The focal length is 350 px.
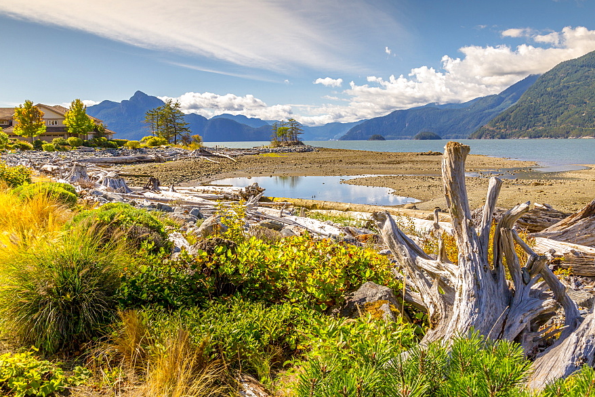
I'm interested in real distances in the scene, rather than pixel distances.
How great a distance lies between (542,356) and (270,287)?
3.43m

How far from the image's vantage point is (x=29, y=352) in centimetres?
383

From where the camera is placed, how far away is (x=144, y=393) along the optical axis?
331cm

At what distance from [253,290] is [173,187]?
43.6 ft

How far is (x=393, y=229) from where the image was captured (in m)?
4.34

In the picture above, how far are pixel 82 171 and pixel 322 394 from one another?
21.2 metres

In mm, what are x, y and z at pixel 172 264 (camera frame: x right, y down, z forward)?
(-1830, 968, 5142)

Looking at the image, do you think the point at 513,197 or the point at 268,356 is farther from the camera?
the point at 513,197

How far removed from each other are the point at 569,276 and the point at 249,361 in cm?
636

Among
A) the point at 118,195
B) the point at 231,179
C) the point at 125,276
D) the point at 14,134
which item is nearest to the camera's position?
the point at 125,276

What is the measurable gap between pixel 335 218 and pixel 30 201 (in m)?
8.49

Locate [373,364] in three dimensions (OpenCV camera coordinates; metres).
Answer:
(0.40, 0.89, 1.83)

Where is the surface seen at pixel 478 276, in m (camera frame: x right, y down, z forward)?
(1.76, 0.77, 3.31)

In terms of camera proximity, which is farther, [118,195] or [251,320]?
[118,195]

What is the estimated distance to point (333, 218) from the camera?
41.0ft

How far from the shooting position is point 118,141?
6979cm

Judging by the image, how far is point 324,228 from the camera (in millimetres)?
9277

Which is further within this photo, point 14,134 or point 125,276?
point 14,134

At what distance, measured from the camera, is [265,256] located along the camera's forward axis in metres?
5.43

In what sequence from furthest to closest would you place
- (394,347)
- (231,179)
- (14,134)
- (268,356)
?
(14,134) → (231,179) → (268,356) → (394,347)

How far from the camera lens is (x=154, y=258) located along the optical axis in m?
5.17

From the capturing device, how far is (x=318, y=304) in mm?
4675

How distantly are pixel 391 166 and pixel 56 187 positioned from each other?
38338 mm
